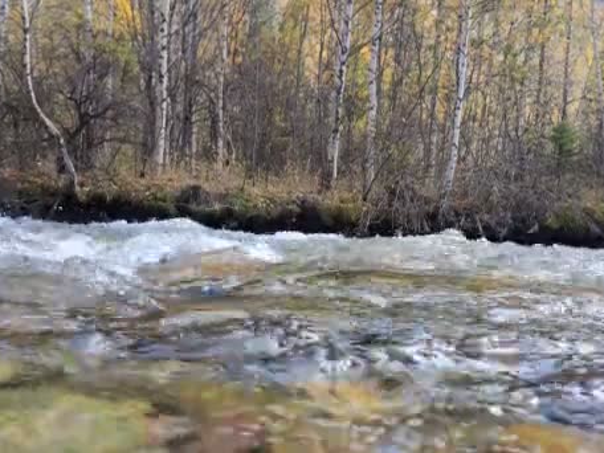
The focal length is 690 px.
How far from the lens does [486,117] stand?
17.6m

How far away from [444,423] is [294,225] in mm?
7829

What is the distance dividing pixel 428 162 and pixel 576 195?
2832 mm

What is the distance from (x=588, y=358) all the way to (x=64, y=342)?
3.29m

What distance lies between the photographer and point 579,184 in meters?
13.9

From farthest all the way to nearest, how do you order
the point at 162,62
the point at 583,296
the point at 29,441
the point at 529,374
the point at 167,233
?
the point at 162,62
the point at 167,233
the point at 583,296
the point at 529,374
the point at 29,441

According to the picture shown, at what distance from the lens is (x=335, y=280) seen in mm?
7072

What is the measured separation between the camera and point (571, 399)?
3.63 meters

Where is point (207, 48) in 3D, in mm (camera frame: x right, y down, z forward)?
(-2305, -4338, 16862)

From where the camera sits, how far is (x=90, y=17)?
45.3ft

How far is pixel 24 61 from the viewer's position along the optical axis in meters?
11.0

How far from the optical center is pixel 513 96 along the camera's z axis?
19221 mm

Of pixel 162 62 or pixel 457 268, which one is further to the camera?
pixel 162 62

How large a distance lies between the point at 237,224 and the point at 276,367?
6.89m

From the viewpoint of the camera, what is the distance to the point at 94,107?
12.7m

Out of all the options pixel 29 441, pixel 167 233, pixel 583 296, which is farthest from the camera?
pixel 167 233

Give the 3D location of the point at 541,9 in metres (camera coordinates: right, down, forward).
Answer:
(7.18, -6.50, 20.71)

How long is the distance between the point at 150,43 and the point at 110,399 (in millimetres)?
12134

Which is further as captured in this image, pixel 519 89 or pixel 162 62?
pixel 519 89

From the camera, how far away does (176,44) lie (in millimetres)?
15241

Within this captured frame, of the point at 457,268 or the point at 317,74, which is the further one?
the point at 317,74

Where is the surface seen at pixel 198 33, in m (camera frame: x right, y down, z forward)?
(-2.36, -4.37, 15.71)

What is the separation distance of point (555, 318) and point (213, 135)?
39.4 ft
